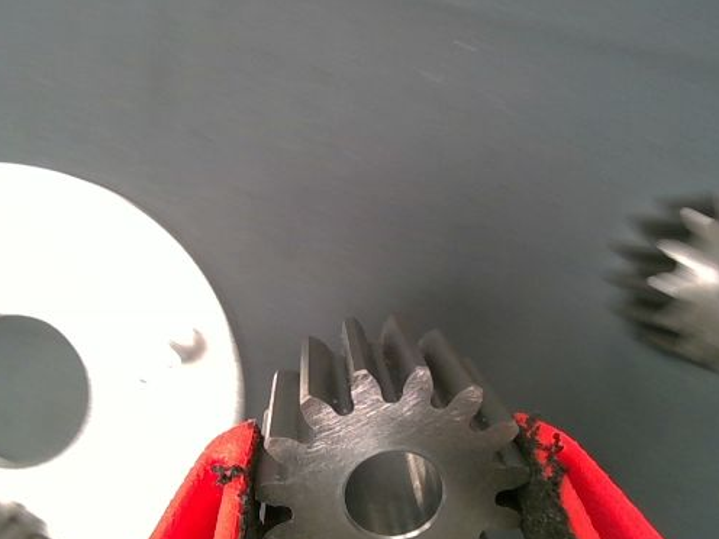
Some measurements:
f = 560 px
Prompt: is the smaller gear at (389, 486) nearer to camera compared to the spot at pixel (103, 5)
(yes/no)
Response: yes

